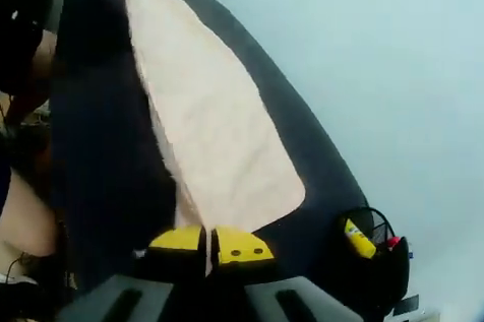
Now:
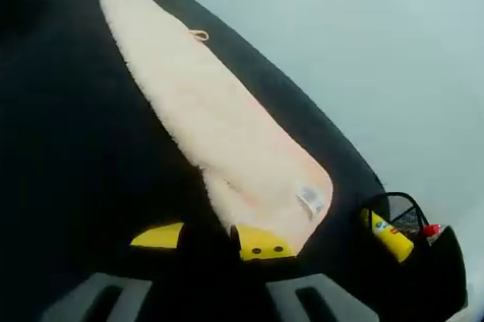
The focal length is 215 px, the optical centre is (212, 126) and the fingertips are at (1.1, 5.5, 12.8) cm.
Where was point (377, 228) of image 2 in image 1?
[349, 232]
